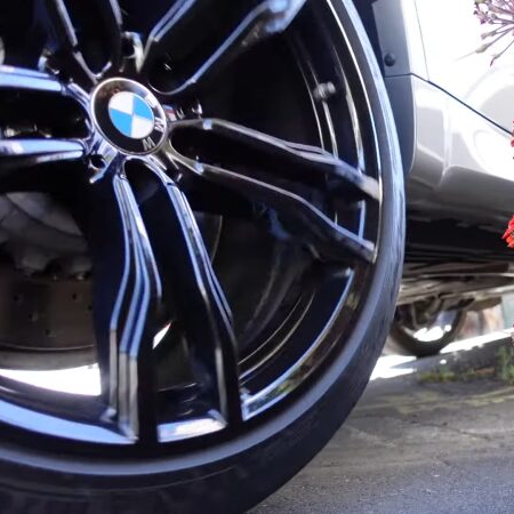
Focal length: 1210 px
Guess the length of the wheel spoke at 125,307. In cm, please. Roughly is fine. Reply in plain English.
The span of the wheel spoke at 125,307 along its longest direction is 23 cm.
check: width of the wheel center cap at 128,115 < 12 cm? Reply YES or NO.
YES.
